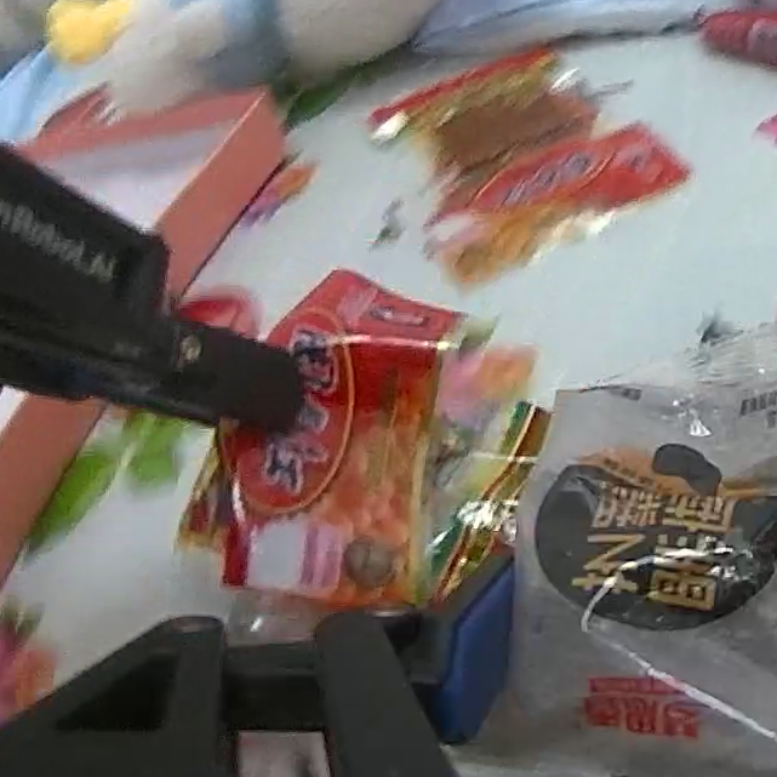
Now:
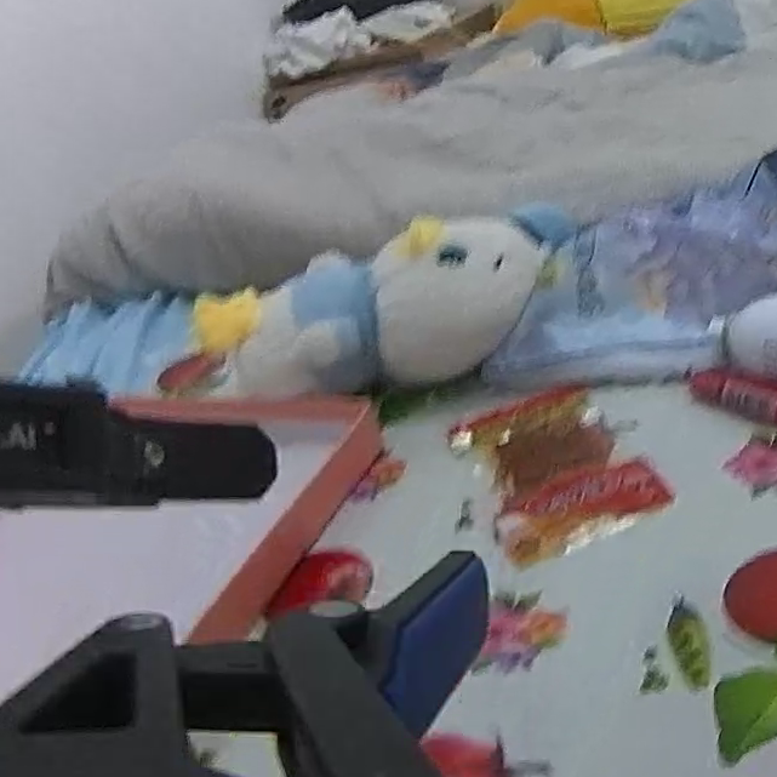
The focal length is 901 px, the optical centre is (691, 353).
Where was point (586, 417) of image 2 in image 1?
[558, 83]
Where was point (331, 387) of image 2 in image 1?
[220, 85]
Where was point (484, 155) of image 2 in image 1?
out of view
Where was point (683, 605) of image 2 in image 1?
[717, 326]
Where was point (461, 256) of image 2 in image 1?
out of view
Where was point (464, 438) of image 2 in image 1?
[392, 123]
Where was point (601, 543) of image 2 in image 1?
[586, 242]
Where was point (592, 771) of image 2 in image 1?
hidden
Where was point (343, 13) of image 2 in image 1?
out of view
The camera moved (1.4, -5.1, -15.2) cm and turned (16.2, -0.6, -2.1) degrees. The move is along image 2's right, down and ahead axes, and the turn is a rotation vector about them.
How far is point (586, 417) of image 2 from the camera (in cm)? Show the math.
In image 1: (558, 83)
Lens distortion: too large to triangulate
Depth by eye ~ 56.2 cm
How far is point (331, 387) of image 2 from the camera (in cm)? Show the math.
In image 1: (220, 85)
Lens distortion: too large to triangulate
Depth by eye ~ 57.3 cm
